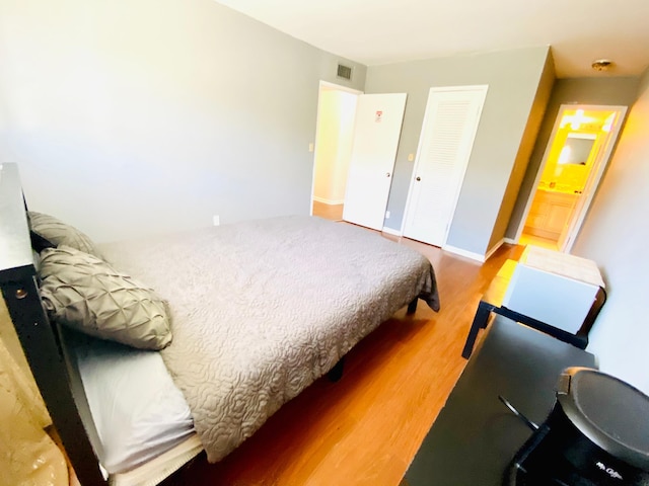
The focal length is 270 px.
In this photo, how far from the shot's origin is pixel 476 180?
11.0 ft

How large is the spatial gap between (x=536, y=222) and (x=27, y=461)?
6.33 metres

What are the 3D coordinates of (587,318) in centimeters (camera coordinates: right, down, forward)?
(128, 37, 131)

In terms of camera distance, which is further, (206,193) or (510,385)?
(206,193)

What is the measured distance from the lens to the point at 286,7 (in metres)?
2.39

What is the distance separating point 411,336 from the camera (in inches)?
78.2

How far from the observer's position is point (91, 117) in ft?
6.84

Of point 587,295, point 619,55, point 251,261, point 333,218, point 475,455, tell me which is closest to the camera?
point 475,455

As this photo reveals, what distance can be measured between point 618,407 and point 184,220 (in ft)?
10.2

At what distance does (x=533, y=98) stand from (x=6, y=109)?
4.50 meters

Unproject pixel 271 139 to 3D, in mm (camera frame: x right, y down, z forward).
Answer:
(-635, -1240, 3223)

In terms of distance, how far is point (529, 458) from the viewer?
58 cm

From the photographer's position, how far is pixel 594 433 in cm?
46

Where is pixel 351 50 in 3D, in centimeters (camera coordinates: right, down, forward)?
(33, -238, 332)

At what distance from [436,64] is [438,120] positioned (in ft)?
2.18

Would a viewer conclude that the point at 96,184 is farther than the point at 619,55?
No

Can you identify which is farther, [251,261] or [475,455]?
[251,261]

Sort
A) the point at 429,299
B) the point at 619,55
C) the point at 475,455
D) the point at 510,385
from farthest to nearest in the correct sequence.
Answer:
the point at 619,55
the point at 429,299
the point at 510,385
the point at 475,455

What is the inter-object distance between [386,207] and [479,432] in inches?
146

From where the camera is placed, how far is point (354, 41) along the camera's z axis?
3020mm

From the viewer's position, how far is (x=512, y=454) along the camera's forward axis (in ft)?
2.29

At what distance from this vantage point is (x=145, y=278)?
1329 millimetres

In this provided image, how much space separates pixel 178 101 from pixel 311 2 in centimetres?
143
